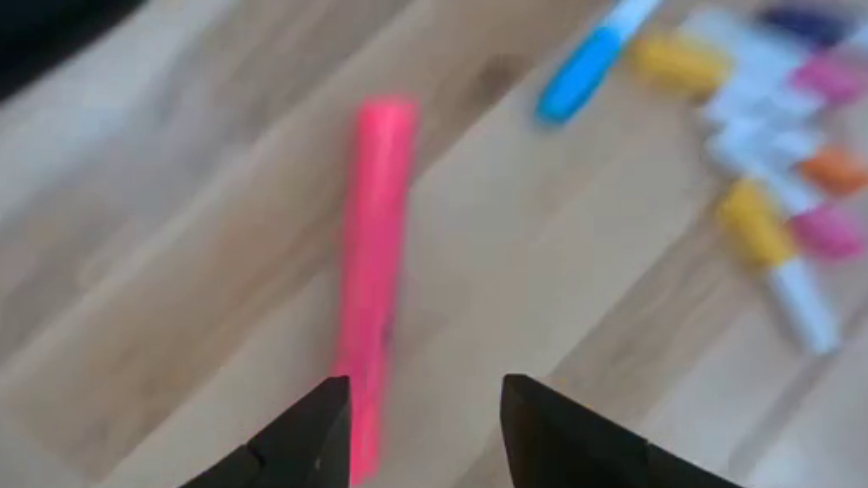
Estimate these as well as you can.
Q: If a tool sits on the right side of the yellow-capped marker located at 751,221 in the camera's view and pushes it sideways, will the yellow-capped marker located at 751,221 move away from the gripper?
A: no
Q: Which has less clearance from the photo's top edge, the yellow-capped marker located at 751,221 or the blue marker located at 574,83?
A: the blue marker
Q: Using clock directions with 12 straight ahead, is the yellow-capped marker located at 751,221 nearer 9 o'clock or 3 o'clock for someone in front of the camera facing it?
A: 9 o'clock
Q: If a person described the pink plastic highlighter-style marker located at 375,211 as being to the left of the blue marker located at 574,83 here, did they make an error?
A: no
Q: Would a small leftward step of the gripper, as seen by the wrist camera, shrink its side-to-side gap to the blue marker located at 574,83?
A: no
Q: Scanning the photo from top to bottom, which of the blue marker located at 574,83 or the pink plastic highlighter-style marker located at 375,211 would you reach first?
A: the blue marker
